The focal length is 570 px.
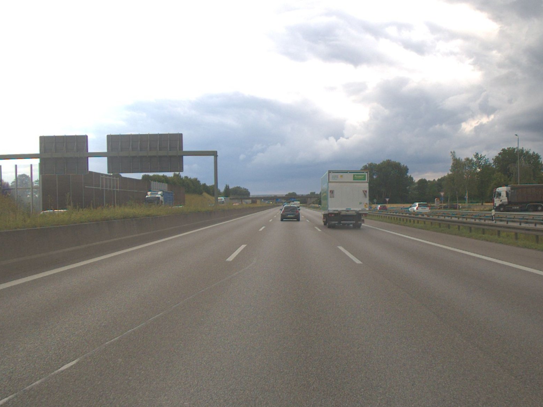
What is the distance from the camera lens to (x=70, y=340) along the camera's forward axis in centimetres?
644

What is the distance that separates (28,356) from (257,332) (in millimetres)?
2455

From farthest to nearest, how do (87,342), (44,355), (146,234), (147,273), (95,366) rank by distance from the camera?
1. (146,234)
2. (147,273)
3. (87,342)
4. (44,355)
5. (95,366)

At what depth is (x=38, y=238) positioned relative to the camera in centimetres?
1393

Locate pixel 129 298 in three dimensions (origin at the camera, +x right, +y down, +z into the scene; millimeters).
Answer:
(-2276, 1460, 9209)

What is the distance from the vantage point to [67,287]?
1054 cm

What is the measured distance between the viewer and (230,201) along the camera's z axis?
71796 mm

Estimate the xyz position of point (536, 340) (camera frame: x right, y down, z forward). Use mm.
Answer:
(2988, 1475, 6235)

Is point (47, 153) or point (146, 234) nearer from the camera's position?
point (146, 234)

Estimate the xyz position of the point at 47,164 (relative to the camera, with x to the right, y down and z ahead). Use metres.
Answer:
(-25.86, -4.36, 66.98)

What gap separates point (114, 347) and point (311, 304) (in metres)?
3.44

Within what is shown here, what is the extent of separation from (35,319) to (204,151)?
58.7 meters

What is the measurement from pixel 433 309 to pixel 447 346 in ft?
6.92

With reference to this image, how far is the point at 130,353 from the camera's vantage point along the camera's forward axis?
5.89 m

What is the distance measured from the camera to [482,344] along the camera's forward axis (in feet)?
19.9

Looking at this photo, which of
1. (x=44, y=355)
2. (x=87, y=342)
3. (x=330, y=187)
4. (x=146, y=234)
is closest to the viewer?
(x=44, y=355)

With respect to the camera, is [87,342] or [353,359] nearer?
[353,359]

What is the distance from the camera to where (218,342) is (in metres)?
6.26

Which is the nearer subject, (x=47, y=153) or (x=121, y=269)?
(x=121, y=269)

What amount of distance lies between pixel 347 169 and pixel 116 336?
91.6 feet

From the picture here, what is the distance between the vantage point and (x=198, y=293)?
9653 mm

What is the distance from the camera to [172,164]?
66616 millimetres

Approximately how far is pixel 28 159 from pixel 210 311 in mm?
64411
